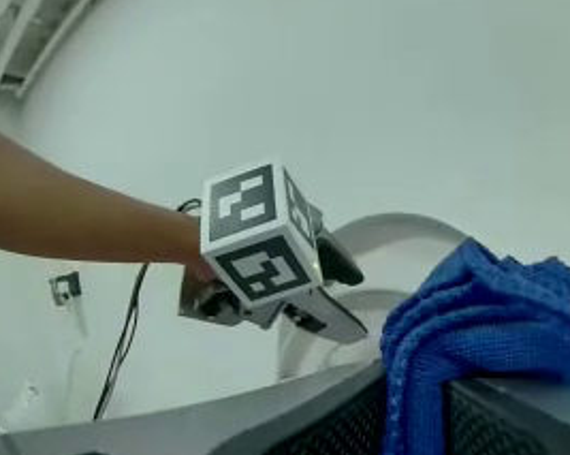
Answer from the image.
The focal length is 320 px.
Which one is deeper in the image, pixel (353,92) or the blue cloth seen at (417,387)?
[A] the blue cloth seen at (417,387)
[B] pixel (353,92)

B

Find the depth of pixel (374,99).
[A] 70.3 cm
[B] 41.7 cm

A

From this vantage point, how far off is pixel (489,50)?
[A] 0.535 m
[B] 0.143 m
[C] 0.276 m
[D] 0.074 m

A

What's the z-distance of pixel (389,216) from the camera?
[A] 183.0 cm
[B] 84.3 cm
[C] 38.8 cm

C

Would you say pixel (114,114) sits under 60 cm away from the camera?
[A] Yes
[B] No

B

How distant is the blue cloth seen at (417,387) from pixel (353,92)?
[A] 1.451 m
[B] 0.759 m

B

